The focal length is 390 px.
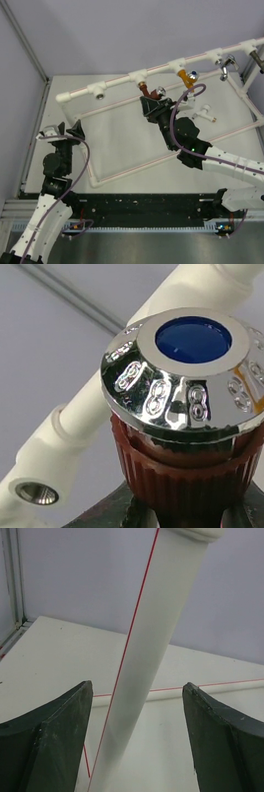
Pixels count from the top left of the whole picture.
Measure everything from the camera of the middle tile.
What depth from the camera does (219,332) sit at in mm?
89

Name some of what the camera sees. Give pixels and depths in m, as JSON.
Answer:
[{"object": "ribbed knob", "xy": [188, 519], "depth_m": 0.096}]

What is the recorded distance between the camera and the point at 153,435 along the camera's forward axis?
7.8cm

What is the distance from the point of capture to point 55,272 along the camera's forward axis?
0.826 m

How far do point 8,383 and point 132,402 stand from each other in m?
0.713

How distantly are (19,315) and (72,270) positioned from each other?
0.137 meters

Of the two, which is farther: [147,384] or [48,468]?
[48,468]

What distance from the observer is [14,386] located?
0.760 meters

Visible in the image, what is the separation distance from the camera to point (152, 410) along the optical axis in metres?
0.078

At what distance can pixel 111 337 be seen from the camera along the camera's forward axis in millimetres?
884

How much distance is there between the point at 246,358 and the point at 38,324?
0.774m

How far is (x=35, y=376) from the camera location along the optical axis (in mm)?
783

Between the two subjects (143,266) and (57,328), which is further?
(57,328)

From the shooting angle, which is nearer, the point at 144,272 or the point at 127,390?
the point at 127,390

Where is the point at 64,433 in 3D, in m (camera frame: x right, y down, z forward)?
(-0.041, 0.024, 0.250)

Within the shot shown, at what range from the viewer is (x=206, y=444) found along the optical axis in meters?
0.077

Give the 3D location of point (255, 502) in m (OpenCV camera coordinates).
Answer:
(0.031, 0.027, 0.093)
